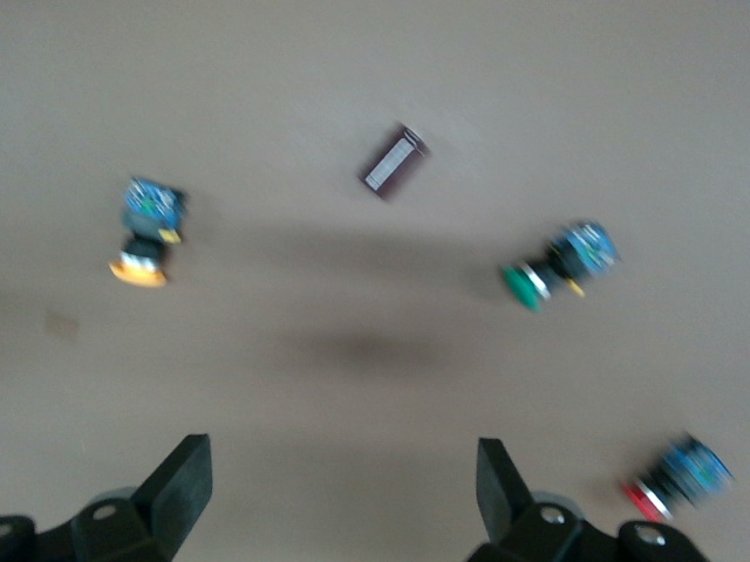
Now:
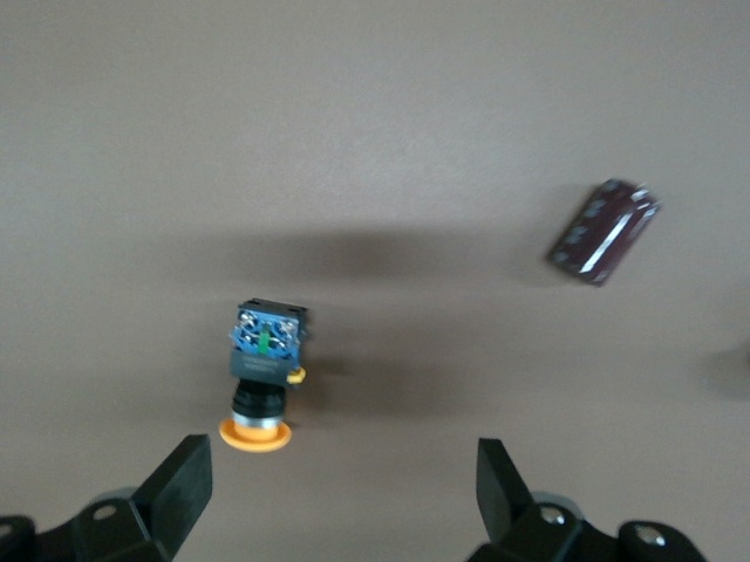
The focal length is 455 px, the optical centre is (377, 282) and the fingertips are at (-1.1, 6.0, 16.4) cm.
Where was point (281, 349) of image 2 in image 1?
[160, 214]
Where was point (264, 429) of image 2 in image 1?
[143, 267]
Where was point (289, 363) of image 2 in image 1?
[165, 225]
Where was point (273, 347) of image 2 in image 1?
[154, 211]
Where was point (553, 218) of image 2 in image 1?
[365, 148]
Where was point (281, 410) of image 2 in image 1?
[158, 258]
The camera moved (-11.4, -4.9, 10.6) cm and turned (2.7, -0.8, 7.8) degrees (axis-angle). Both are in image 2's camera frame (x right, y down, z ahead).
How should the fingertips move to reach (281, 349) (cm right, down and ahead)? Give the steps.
Same point in image 1: (160, 214)
Lens distortion: small
Without the rotation = (160, 214) rotated by (-2.7, 0.8, -7.8) degrees = (163, 265)
Parallax in x = 163 − 281 = -118 px
Pixels from centre = 163 − 377 = -214 px
Depth = (focal length × move right − pixels from centre × move ahead) ÷ parallax = (455 × (-11.4) − (-214) × 10.6) ÷ (-118) = (-5187 − (-2268.4)) ÷ (-118) = -2918.6 ÷ (-118) = 24.7 cm
Right of the camera = (x − centre x) × depth ÷ focal length = (281 − 377) × 24.7 ÷ 455 = -5.2 cm
Down from the camera = (y − centre y) × depth ÷ focal length = (349 − 282) × 24.7 ÷ 455 = 3.6 cm
From the fingertips = (right, down, depth) − fingertips = (-5.2, 3.6, 24.7) − (-1.1, 6.0, 16.4) = (-4.1, -2.4, 8.3) cm
Between the fingers? no
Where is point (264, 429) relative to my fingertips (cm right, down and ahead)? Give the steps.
Same point in image 1: (143, 267)
Lens distortion: small
Without the rotation = (143, 267) rotated by (-2.7, 0.8, -7.8) degrees = (152, 320)
Parallax in x = 152 − 264 = -112 px
Pixels from centre = 152 − 377 = -225 px
Depth = (focal length × move right − pixels from centre × move ahead) ÷ parallax = (455 × (-11.4) − (-225) × 10.6) ÷ (-112) = (-5187 − (-2385)) ÷ (-112) = -2802 ÷ (-112) = 25.0 cm
Right of the camera = (x − centre x) × depth ÷ focal length = (264 − 377) × 25.0 ÷ 455 = -6.2 cm
Down from the camera = (y − centre y) × depth ÷ focal length = (429 − 282) × 25.0 ÷ 455 = 8.1 cm
From the fingertips = (right, down, depth) − fingertips = (-6.2, 8.1, 25.0) − (-1.1, 6.0, 16.4) = (-5.1, 2.1, 8.6) cm
Between the fingers? no
